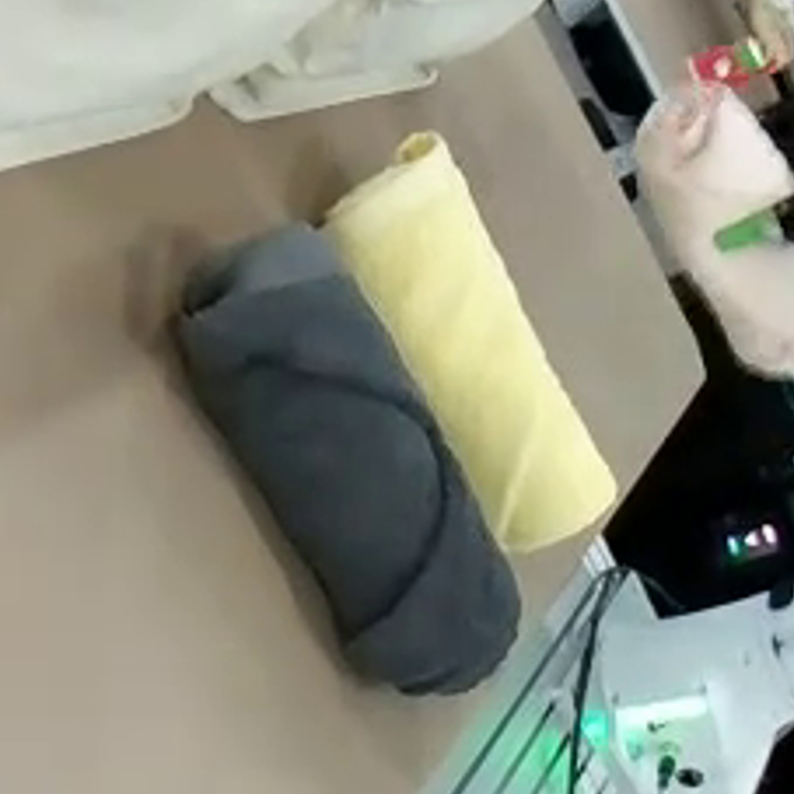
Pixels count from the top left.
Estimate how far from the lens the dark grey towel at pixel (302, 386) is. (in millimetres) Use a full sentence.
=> From the lens, the dark grey towel at pixel (302, 386) is about 496 millimetres away.
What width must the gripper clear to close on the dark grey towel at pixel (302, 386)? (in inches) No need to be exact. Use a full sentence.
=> The real width of the dark grey towel at pixel (302, 386) is roughly 3 inches.
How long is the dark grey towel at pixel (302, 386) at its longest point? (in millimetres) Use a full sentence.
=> Measured end to end, the dark grey towel at pixel (302, 386) is approximately 205 millimetres.
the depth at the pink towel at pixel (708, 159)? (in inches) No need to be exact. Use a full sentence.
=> Looking through the camera, the pink towel at pixel (708, 159) is about 27 inches away.
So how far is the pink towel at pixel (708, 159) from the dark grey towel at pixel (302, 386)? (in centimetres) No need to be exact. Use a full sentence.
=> Going straight from the pink towel at pixel (708, 159) to the dark grey towel at pixel (302, 386) covers 33 centimetres.
